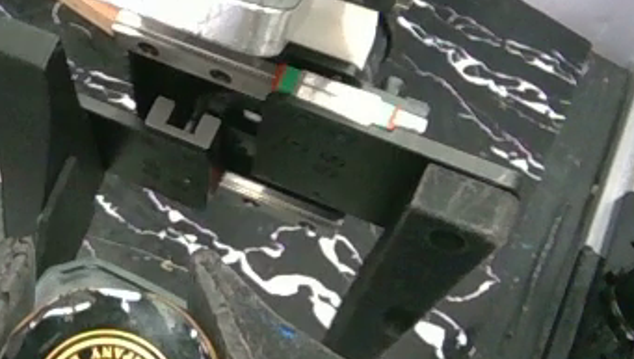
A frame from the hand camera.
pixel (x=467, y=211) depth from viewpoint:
188 millimetres
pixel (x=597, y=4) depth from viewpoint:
738 millimetres
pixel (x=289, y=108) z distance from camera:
193 millimetres
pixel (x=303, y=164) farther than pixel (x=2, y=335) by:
115 millimetres
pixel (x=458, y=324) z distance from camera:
488 millimetres
